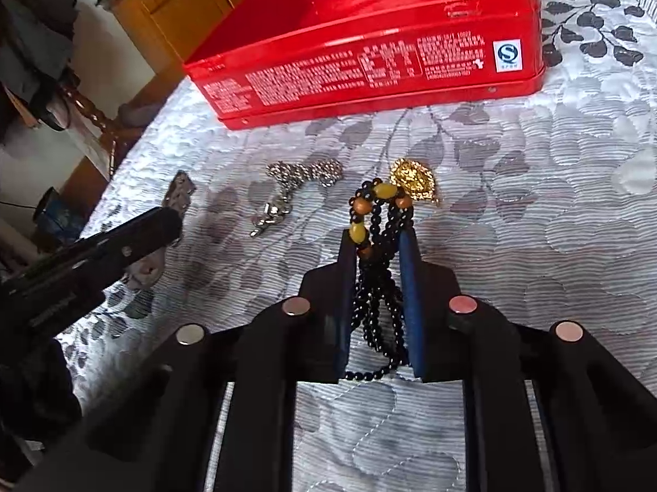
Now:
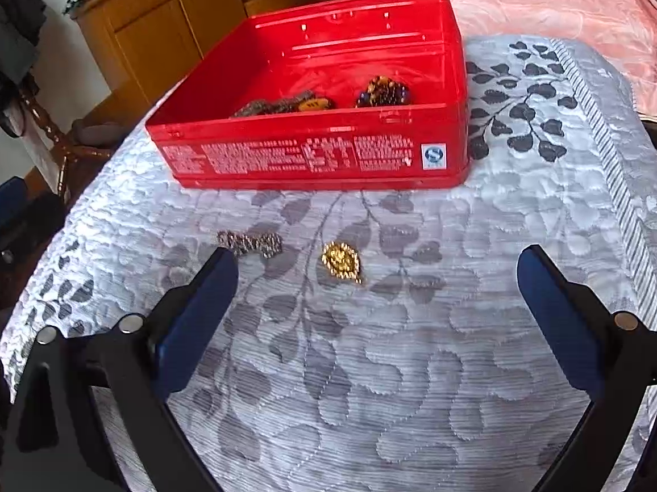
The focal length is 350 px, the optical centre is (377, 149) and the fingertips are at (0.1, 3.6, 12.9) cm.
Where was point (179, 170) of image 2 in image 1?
[224, 110]
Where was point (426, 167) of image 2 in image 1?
[500, 69]
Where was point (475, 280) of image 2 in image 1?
[570, 190]
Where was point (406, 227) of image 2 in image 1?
[483, 138]
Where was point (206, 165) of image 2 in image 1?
[253, 98]
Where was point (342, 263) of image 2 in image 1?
[414, 183]
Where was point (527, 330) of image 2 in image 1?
[634, 246]
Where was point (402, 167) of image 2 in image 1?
[473, 71]
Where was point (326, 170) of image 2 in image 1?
[387, 83]
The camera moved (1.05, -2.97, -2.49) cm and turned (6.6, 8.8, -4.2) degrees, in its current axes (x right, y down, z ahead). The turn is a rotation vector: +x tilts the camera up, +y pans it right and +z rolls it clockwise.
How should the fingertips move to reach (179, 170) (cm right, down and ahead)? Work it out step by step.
Same point in image 1: (224, 110)
Lens distortion: too large to triangulate
Depth ≈ 25.5 cm
Right of the camera ≈ -16.3 cm
Down from the camera ≈ 1.7 cm
From the fingertips = (right, down, depth) - fingertips = (-16.3, 1.7, 25.5) - (0.1, 3.6, 12.9) = (-16.4, -1.9, 12.6) cm
Between the fingers? no
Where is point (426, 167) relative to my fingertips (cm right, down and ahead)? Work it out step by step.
Same point in image 1: (500, 69)
Lens distortion: too large to triangulate
Depth ≈ 21.9 cm
Right of the camera = (x - centre x) * depth / focal length = (426 - 377) * 21.9 / 350 = 3.1 cm
Down from the camera = (y - centre y) * depth / focal length = (167 - 149) * 21.9 / 350 = 1.1 cm
From the fingertips = (right, down, depth) - fingertips = (3.1, 1.1, 21.9) - (0.1, 3.6, 12.9) = (3.0, -2.5, 9.0) cm
Between the fingers? no
